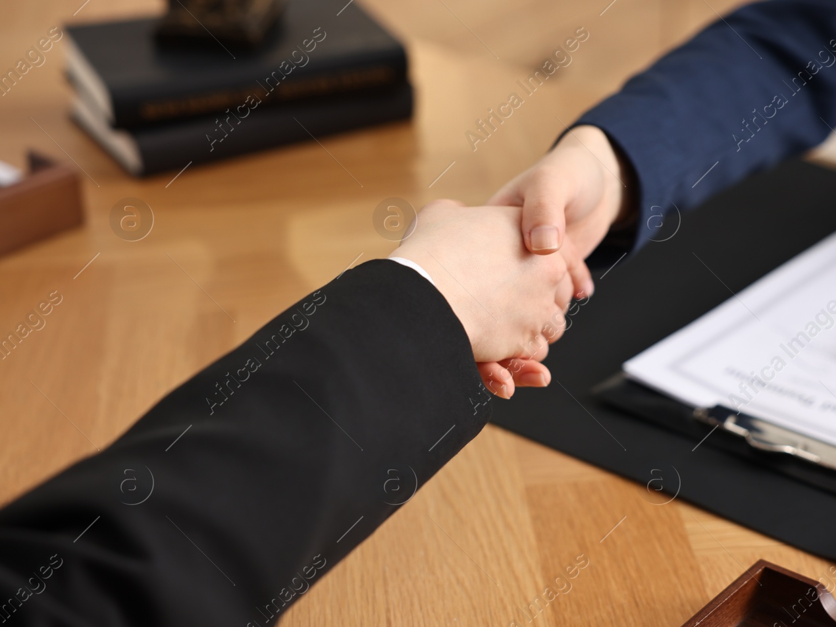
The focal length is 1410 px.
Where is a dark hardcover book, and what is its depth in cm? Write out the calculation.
Pixel: (239, 130)
Edge pixels: (103, 145), (410, 107)
Apparent size = √((410 - 103)² + (145 - 107)²) = 309 px
Physical size ≈ 24.3 cm
Distance = focal length · physical size / apparent size = 1410 · 24.3 / 309 = 110.9 cm
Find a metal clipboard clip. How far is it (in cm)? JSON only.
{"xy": [784, 440], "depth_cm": 75.8}
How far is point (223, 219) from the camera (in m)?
1.030
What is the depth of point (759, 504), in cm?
73.9
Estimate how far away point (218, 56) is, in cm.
109.4
